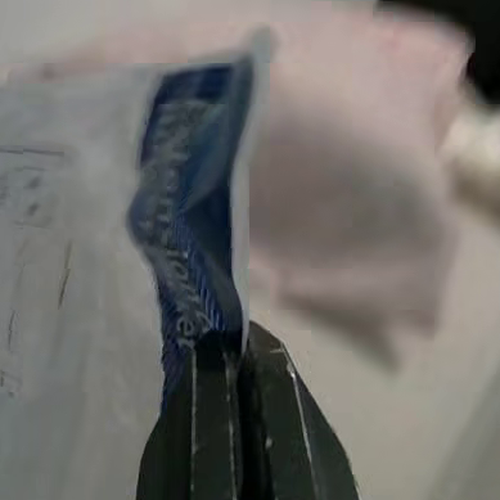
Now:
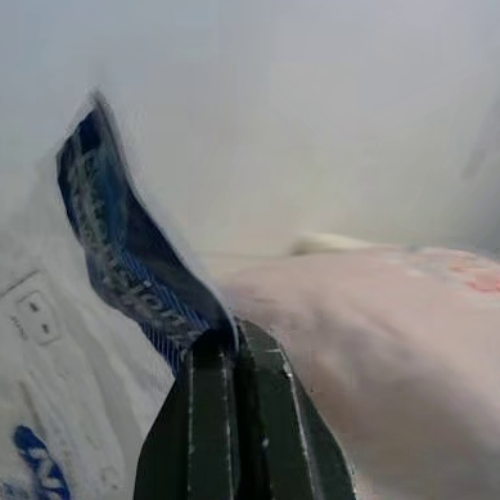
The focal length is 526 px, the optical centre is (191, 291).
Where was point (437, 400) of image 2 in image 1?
[323, 143]
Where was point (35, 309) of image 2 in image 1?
moved
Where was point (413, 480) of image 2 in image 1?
[305, 236]
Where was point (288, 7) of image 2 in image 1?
out of view
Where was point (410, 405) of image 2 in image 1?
[295, 156]
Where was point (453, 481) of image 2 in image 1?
[346, 227]
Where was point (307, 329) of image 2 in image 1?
hidden
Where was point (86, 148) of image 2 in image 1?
on the gripper
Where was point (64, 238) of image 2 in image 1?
moved
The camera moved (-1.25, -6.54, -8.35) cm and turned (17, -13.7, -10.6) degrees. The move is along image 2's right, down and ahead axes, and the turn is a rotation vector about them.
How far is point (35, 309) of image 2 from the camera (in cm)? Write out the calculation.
Same point in image 1: it moved, so can't triangulate
Estimated depth ≈ 16.7 cm
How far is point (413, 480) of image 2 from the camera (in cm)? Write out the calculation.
Same point in image 1: (305, 236)
Lens distortion: small
Corrected for the turn = (305, 236) rotated by (-17, 13.7, 10.6) degrees = (445, 433)
Shift in y = 433 - 480 = -47 px
Pixels from centre = 433 - 291 = 142 px
Depth = (focal length × move down - pixels from centre × move ahead) / shift = (526 × (-6.54) - 142 × (-8.35)) / (-47) = (-3440.04 - (-1185.7)) / (-47) = -2254.34 / (-47) = 48.0 cm
